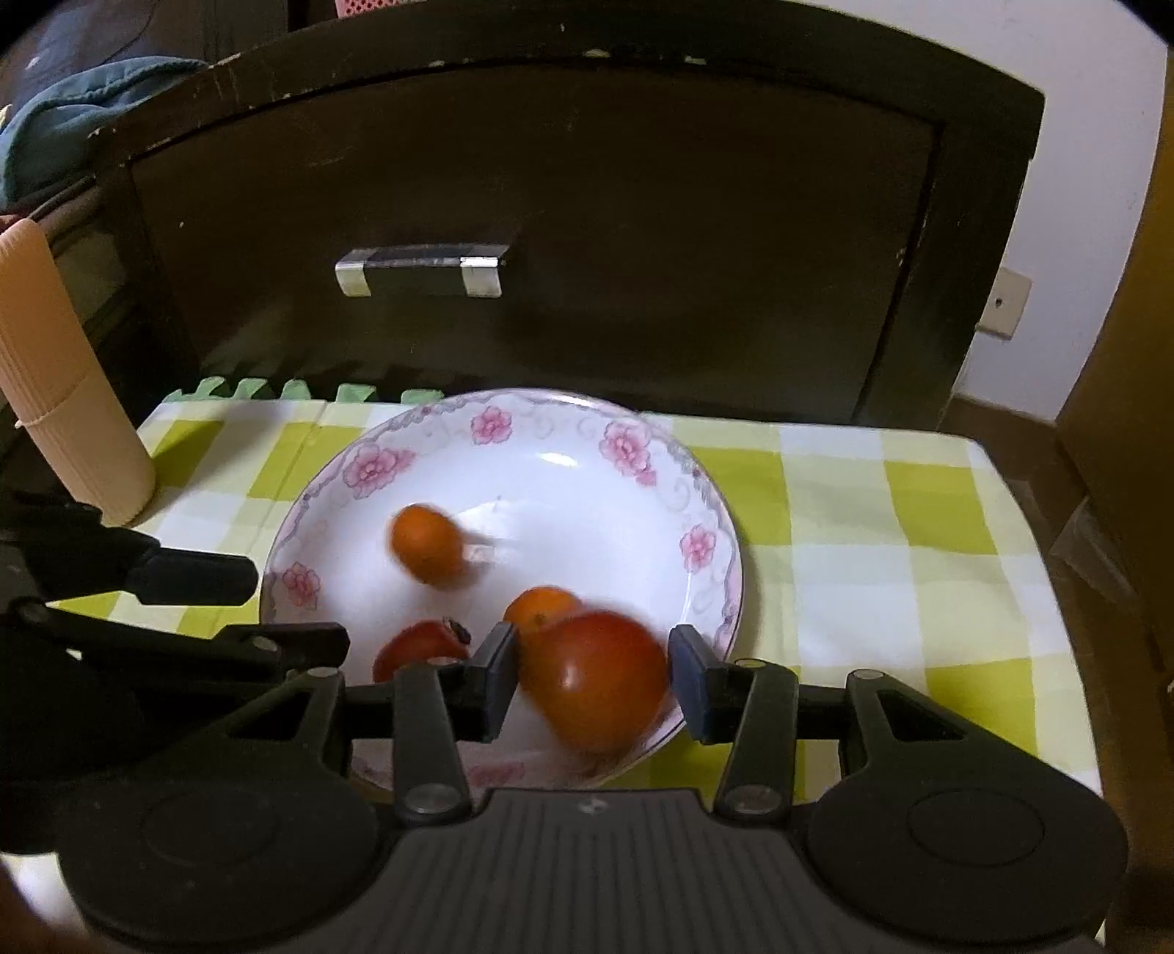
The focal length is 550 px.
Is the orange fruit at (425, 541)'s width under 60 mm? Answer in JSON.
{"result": true}

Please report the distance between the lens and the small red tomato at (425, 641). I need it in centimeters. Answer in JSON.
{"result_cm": 15.7}

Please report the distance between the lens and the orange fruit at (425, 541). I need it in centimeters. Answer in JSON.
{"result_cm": 20.2}

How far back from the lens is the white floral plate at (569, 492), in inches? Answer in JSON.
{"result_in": 9.4}

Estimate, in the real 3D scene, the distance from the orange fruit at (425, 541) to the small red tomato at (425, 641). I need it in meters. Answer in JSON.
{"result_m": 0.054}

